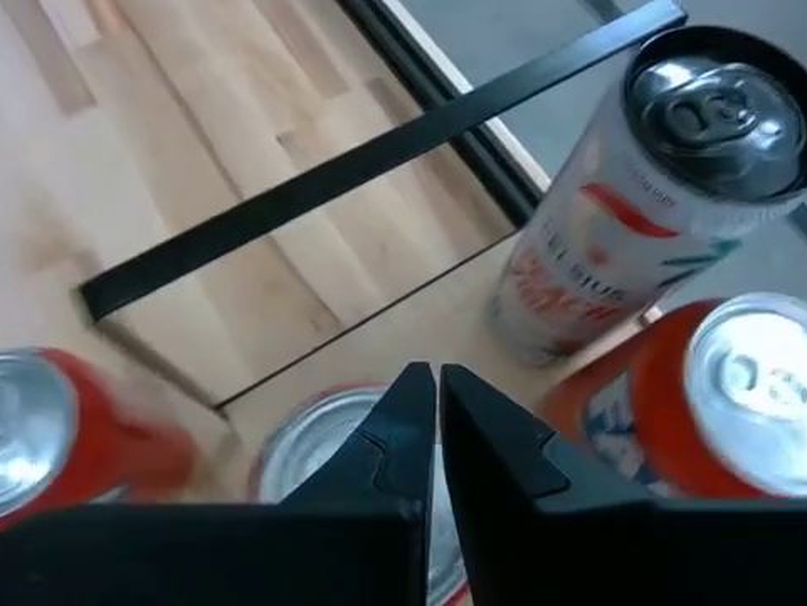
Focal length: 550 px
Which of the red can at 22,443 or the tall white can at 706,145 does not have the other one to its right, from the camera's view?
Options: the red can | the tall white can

the tall white can

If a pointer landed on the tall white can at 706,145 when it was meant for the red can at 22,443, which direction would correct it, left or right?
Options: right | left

left

